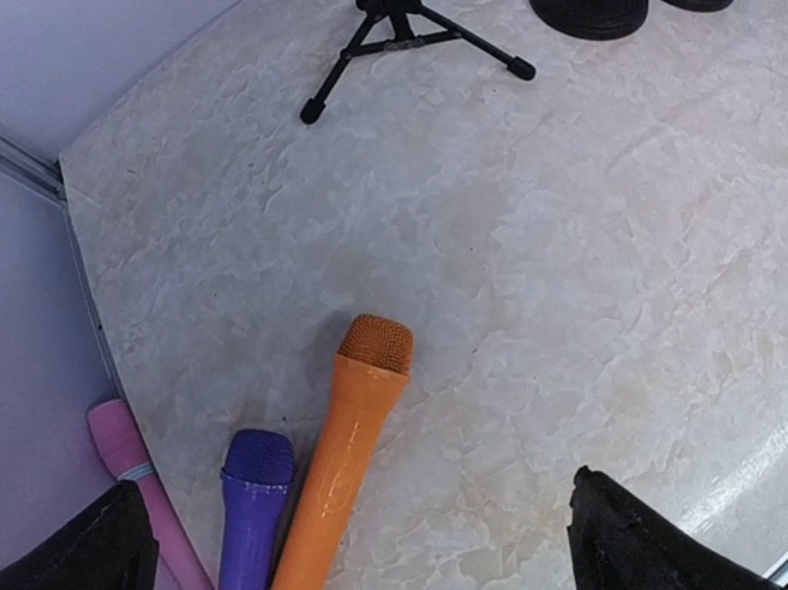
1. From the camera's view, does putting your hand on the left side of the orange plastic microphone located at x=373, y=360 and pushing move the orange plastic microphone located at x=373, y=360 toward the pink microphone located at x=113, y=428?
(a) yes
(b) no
b
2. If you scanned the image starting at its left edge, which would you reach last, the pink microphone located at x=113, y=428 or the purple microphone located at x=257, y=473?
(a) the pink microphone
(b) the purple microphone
b
